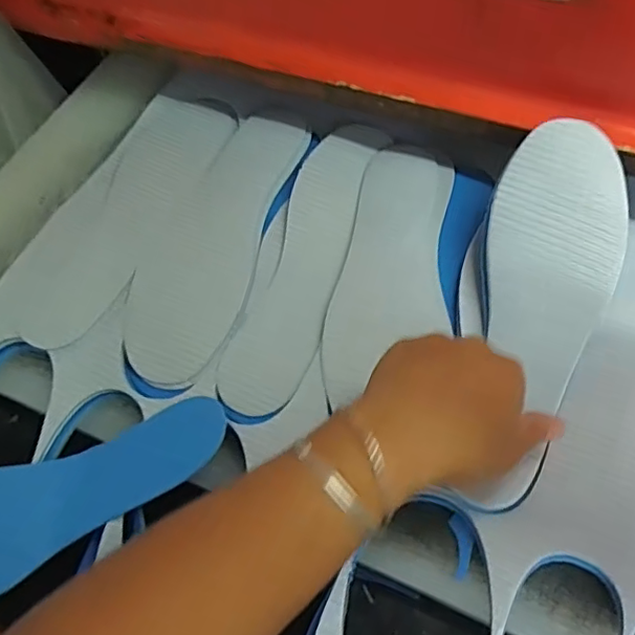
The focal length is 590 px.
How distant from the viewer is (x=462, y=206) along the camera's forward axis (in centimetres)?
47.8

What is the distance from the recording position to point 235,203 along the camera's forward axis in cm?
52.4

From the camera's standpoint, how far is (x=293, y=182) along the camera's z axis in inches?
20.48

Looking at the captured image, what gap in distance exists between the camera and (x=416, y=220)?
0.48m

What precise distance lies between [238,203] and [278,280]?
0.09m

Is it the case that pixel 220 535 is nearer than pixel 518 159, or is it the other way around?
pixel 220 535

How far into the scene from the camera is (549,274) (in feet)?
1.33

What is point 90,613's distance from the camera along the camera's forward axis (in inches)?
10.69

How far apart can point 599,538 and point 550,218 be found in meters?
0.22

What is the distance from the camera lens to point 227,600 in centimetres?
27.7

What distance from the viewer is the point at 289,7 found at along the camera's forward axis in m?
0.46

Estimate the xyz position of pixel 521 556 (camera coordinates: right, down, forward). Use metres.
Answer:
(0.127, 0.148, 0.352)

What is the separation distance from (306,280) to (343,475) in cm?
21.8

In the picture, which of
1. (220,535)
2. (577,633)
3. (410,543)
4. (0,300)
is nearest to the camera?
(220,535)

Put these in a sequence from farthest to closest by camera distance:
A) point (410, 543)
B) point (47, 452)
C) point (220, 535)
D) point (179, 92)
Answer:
point (179, 92) > point (47, 452) > point (410, 543) > point (220, 535)

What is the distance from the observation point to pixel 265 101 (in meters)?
0.55

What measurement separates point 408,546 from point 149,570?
0.18 m

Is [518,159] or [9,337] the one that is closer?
[518,159]

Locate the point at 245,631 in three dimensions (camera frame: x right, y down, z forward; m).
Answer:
(-0.032, 0.144, 0.276)

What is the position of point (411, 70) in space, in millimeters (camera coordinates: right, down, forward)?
(73, -187, 447)

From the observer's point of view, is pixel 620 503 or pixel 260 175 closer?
pixel 620 503

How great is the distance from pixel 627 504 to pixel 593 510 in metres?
0.02

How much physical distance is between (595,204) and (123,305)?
14.50 inches
